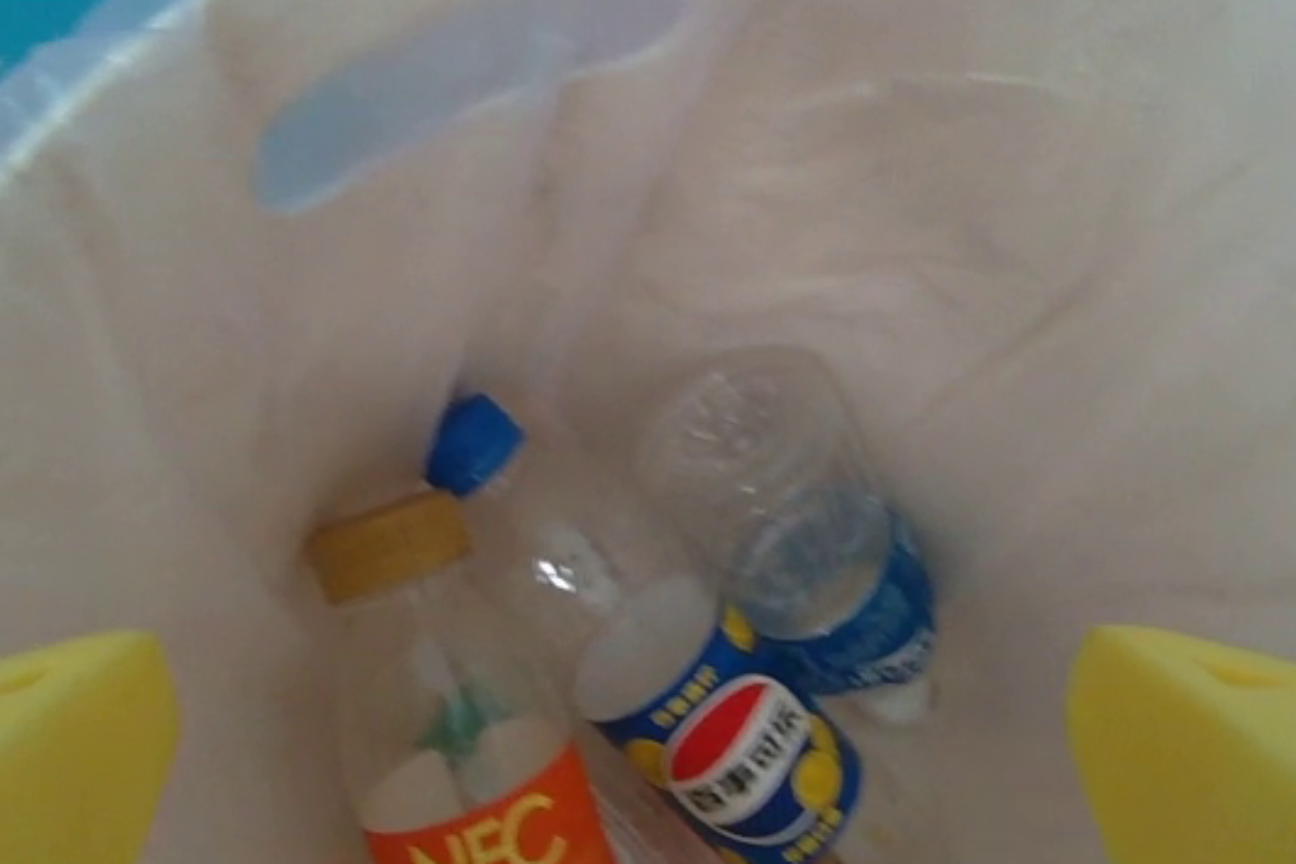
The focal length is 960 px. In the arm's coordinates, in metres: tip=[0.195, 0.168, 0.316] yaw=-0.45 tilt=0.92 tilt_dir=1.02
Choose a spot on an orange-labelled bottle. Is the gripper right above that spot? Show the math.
Orange-labelled bottle: pixel (467, 804)
Where the gripper would land: (530, 749)
Offset right in the image ≈ -0.015 m
Offset up in the image ≈ -0.013 m
Image right, in the arm's axes = (cos(yaw), sin(yaw)) = (cos(-0.45), sin(-0.45)) = (0.900, -0.435)
Image up, in the arm's axes = (-sin(yaw), cos(yaw)) = (0.435, 0.900)
Move = offset right × image right + offset up × image up = -0.015 × (0.900, -0.435) + (-0.013) × (0.435, 0.900) = (-0.019, -0.005) m
Goal = tip + move = (0.195, 0.168) + (-0.019, -0.005) = (0.176, 0.163) m
Distance to move = √((-0.019)² + (-0.005)²) = 0.01965 m
Lined up (within 0.02 m)? 0.01965 < 0.02, so yes
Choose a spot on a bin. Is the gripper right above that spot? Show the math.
Bin: pixel (943, 169)
Where the gripper would land: (530, 749)
Offset right in the image ≈ 0.084 m
Offset up in the image ≈ 0.115 m
Image right, in the arm's axes = (cos(yaw), sin(yaw)) = (cos(-0.45), sin(-0.45)) = (0.900, -0.435)
Image up, in the arm's axes = (-sin(yaw), cos(yaw)) = (0.435, 0.900)
Move = offset right × image right + offset up × image up = 0.084 × (0.900, -0.435) + 0.115 × (0.435, 0.900) = (0.126, 0.067) m
Goal = tip + move = (0.195, 0.168) + (0.126, 0.067) = (0.321, 0.235) m
Distance to move = √(0.126² + 0.067²) = 0.143 m
Lined up (within 0.02 m)? 0.143 ≥ 0.02, so no
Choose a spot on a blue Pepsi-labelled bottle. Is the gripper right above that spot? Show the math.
Blue Pepsi-labelled bottle: pixel (735, 755)
Where the gripper would land: (530, 749)
Offset right in the image ≈ 0.061 m
Offset up in the image ≈ 0.000 m
Image right, in the arm's axes = (cos(yaw), sin(yaw)) = (cos(-0.45), sin(-0.45)) = (0.900, -0.435)
Image up, in the arm's axes = (-sin(yaw), cos(yaw)) = (0.435, 0.900)
Move = offset right × image right + offset up × image up = 0.061 × (0.900, -0.435) + 0.000 × (0.435, 0.900) = (0.055, -0.027) m
Goal = tip + move = (0.195, 0.168) + (0.055, -0.027) = (0.250, 0.141) m
Distance to move = √(0.055² + (-0.027)²) = 0.061 m
Lined up (within 0.02 m)? 0.061 ≥ 0.02, so no
